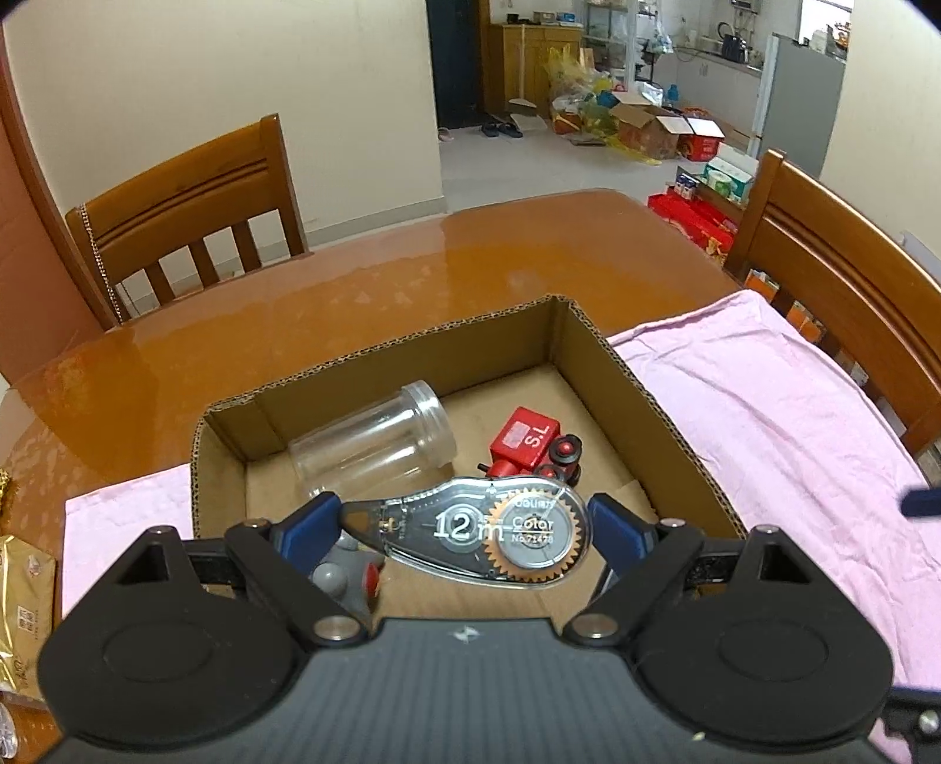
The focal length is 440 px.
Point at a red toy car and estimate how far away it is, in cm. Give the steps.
Pixel: (527, 446)
Endpoints: (492, 440), (581, 450)
Size in pixels = sqrt((581 - 492)^2 + (450 - 440)^2) = 90 px
True size: about 5.2 cm
Distance = focal length * true size / size in pixels = 440 * 5.2 / 90 = 25.4 cm
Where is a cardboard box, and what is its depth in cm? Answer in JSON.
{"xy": [651, 131], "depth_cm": 236.8}
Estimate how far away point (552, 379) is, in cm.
31.6
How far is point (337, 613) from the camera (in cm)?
6.4
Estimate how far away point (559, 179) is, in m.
2.252
